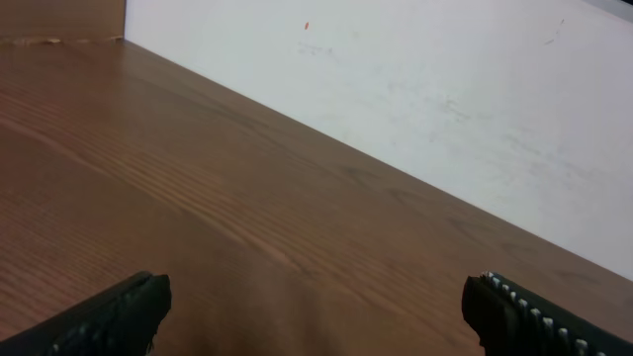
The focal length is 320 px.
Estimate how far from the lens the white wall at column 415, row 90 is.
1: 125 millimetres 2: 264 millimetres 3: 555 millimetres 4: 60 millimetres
3
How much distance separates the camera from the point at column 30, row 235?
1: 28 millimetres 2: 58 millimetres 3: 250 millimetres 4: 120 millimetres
3
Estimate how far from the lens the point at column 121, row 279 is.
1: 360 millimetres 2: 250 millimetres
2
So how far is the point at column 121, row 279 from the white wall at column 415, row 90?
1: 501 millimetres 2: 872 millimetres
1
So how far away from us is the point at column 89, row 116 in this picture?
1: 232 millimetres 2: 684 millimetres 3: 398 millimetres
3
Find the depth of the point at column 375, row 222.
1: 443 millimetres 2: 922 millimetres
1
